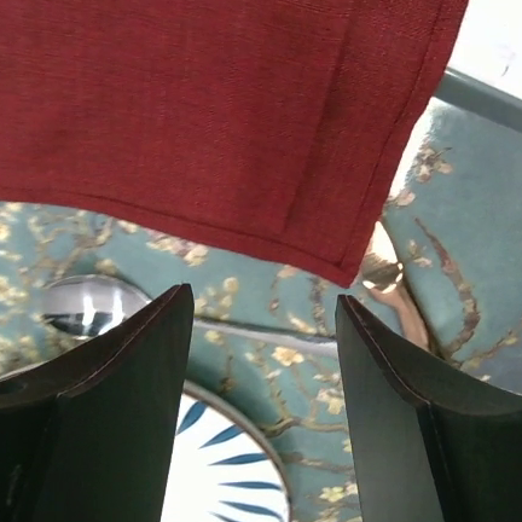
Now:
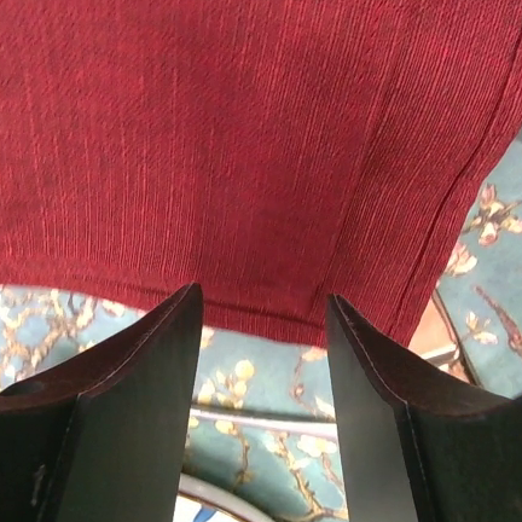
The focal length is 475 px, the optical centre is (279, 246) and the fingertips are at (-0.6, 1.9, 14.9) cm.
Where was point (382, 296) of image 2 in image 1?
[341, 220]
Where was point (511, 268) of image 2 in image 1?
[442, 204]
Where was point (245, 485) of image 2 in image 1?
[229, 392]
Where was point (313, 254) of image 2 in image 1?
[287, 180]
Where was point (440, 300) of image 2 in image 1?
[387, 227]
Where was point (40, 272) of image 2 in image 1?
[73, 192]
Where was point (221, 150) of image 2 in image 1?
[222, 92]
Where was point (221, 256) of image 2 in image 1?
[217, 181]
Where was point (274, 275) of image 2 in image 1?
[257, 198]
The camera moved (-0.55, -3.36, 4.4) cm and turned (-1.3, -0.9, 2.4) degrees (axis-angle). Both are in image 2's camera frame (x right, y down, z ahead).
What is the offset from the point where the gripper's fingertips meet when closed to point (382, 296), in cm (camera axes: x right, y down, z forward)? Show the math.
Same point in image 1: (341, 220)
Lens distortion: small
Corrected for the turn = (341, 220) rotated by (1.3, 0.9, -2.4) degrees = (347, 206)
Disparity in y = 206 - 296 = -90 px
Pixels from centre = 206 - 246 = -40 px
Depth = (focal length · move down - pixels from centre · move ahead) / disparity = (475 · (-3.36) - (-40) · 4.4) / (-90) = (-1596 - (-176)) / (-90) = -1420 / (-90) = 15.8 cm
Right of the camera = (x - centre x) · depth / focal length = (382 - 279) · 15.8 / 475 = 3.4 cm
Down from the camera = (y - centre y) · depth / focal length = (296 - 246) · 15.8 / 475 = 1.7 cm
Offset = (right, down, depth) - fingertips = (3.4, 1.7, 15.8) - (-0.6, 1.9, 14.9) = (4.0, -0.2, 0.9) cm
Between the fingers? maybe
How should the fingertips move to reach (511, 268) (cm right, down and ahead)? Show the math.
Same point in image 1: (442, 204)
Lens distortion: small
Corrected for the turn = (442, 204) rotated by (1.3, 0.9, -2.4) degrees = (449, 186)
Disparity in y = 186 - 268 = -82 px
Pixels from centre = 186 - 246 = -60 px
Depth = (focal length · move down - pixels from centre · move ahead) / disparity = (475 · (-3.36) - (-60) · 4.4) / (-82) = (-1596 - (-264)) / (-82) = -1332 / (-82) = 16.2 cm
Right of the camera = (x - centre x) · depth / focal length = (511 - 279) · 16.2 / 475 = 7.9 cm
Down from the camera = (y - centre y) · depth / focal length = (268 - 246) · 16.2 / 475 = 0.8 cm
Offset = (right, down, depth) - fingertips = (7.9, 0.8, 16.2) - (-0.6, 1.9, 14.9) = (8.5, -1.1, 1.3) cm
Between the fingers? no
